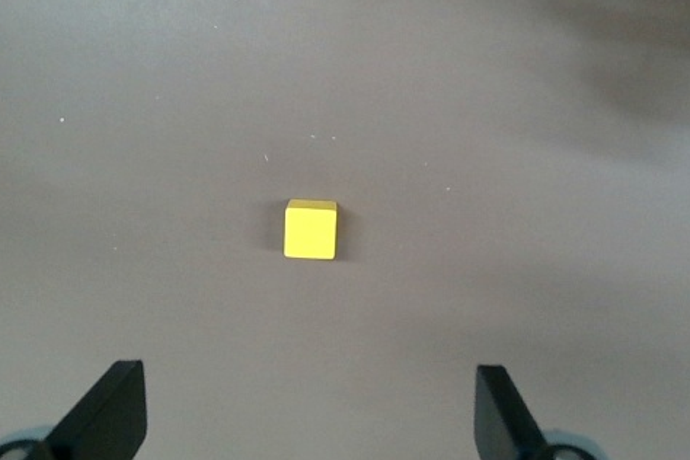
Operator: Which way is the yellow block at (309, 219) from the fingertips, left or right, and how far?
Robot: left: 28 millimetres
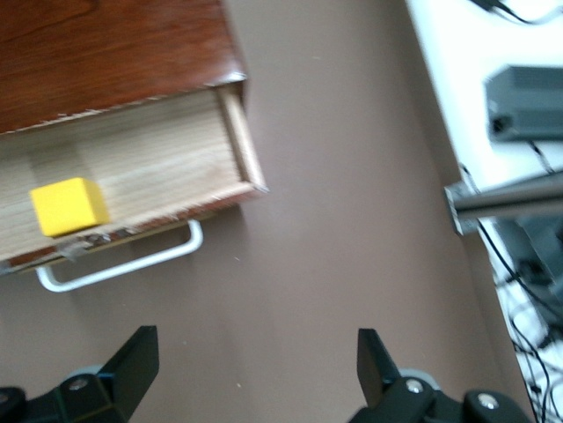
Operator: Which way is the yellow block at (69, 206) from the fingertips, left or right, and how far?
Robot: left: 193 millimetres
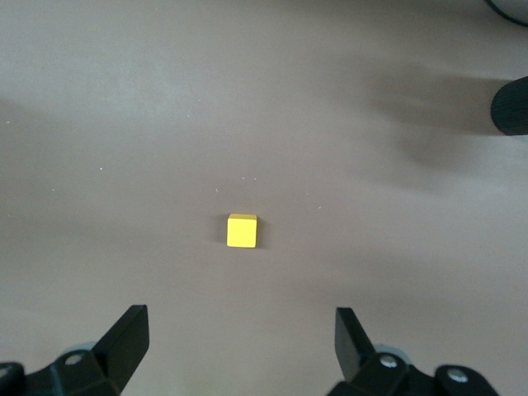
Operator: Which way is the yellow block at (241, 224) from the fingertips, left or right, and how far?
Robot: left: 28 millimetres
